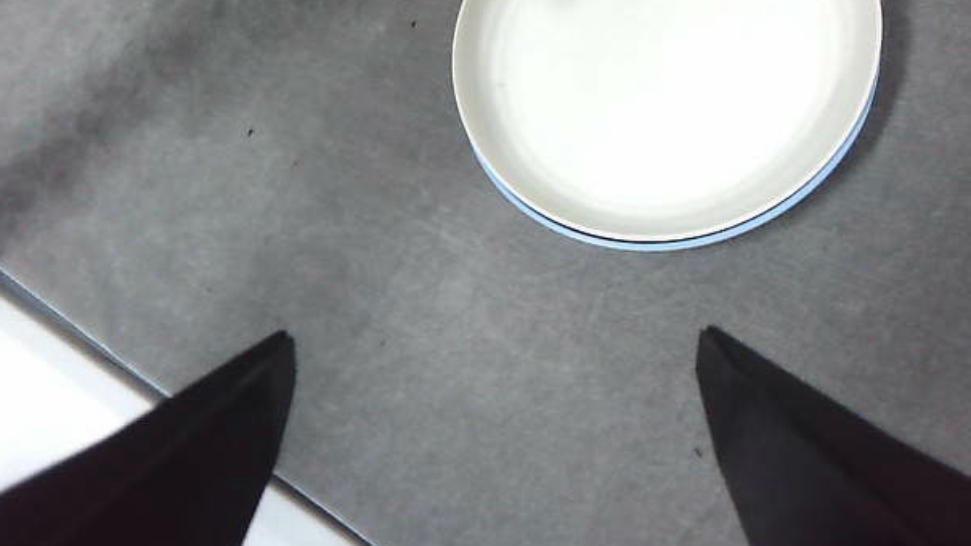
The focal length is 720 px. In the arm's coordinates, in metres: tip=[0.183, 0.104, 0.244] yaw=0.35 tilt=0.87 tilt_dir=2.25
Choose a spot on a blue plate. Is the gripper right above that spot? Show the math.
Blue plate: pixel (535, 215)
Where the gripper would land: (679, 458)
Gap right in the image: about -0.054 m
Gap up in the image: about 0.110 m
Image right, in the arm's axes = (cos(yaw), sin(yaw)) = (cos(0.35), sin(0.35)) = (0.939, 0.343)
Image up, in the arm's axes = (-sin(yaw), cos(yaw)) = (-0.343, 0.939)
Move = gap right * image right + gap up * image up = -0.054 * (0.939, 0.343) + 0.110 * (-0.343, 0.939) = (-0.088, 0.085) m
Goal = tip + move = (0.183, 0.104) + (-0.088, 0.085) = (0.095, 0.189) m
Length of the move = sqrt((-0.088)^2 + 0.085^2) = 0.122 m
Lined up (within 0.02 m)? 0.122 >= 0.02, so no
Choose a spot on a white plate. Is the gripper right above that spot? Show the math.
White plate: pixel (670, 37)
Where the gripper would land: (679, 458)
Gap right in the image: about 0.018 m
Gap up in the image: about 0.204 m
Image right, in the arm's axes = (cos(yaw), sin(yaw)) = (cos(0.35), sin(0.35)) = (0.939, 0.343)
Image up, in the arm's axes = (-sin(yaw), cos(yaw)) = (-0.343, 0.939)
Move = gap right * image right + gap up * image up = 0.018 * (0.939, 0.343) + 0.204 * (-0.343, 0.939) = (-0.053, 0.198) m
Goal = tip + move = (0.183, 0.104) + (-0.053, 0.198) = (0.130, 0.302) m
Length of the move = sqrt((-0.053)^2 + 0.198^2) = 0.205 m
Lined up (within 0.02 m)? 0.205 >= 0.02, so no
